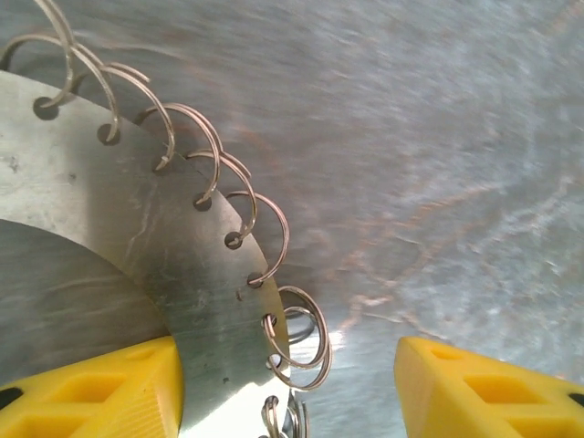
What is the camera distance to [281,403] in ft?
0.313

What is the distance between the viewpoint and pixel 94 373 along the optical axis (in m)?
0.072

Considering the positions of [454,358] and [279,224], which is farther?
[279,224]

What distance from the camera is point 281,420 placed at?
0.319 feet

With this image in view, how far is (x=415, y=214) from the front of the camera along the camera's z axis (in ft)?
0.387

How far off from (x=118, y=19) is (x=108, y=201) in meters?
0.039

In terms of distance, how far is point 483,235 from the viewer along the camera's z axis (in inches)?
5.24

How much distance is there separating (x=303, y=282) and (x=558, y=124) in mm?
121

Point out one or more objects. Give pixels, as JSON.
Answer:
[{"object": "keyring", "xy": [253, 215]}]

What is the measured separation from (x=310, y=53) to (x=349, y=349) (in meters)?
0.090

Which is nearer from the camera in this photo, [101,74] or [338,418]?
[101,74]

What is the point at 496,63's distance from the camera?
4.75 inches

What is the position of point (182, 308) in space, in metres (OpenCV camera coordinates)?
(-0.024, 0.020, 0.081)

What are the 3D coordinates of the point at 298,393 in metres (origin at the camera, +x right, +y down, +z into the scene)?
(0.004, 0.054, 0.111)

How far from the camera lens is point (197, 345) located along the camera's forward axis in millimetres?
83

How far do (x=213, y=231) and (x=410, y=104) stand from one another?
2.83 inches

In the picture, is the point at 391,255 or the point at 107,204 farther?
the point at 391,255

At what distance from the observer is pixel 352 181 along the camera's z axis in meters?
0.106
